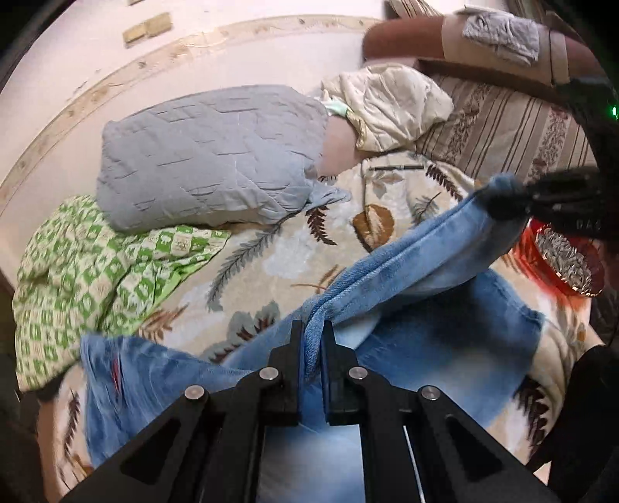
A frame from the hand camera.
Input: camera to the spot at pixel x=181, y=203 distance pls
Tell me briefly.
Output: The depth of the spot at pixel x=181, y=203 is 406 millimetres.
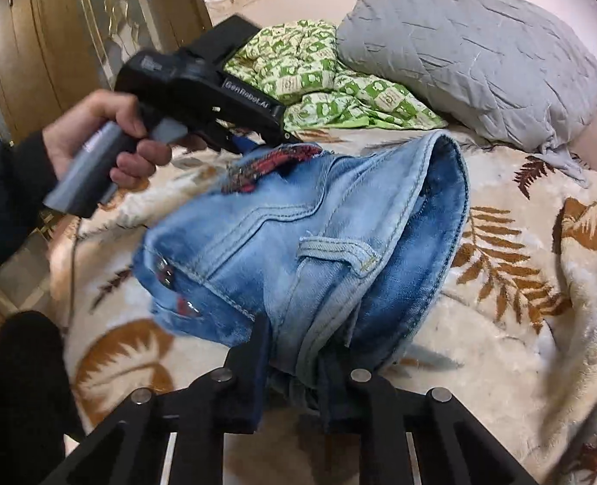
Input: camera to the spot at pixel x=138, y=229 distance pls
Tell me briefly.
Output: The depth of the spot at pixel x=138, y=229 is 313 millimetres.
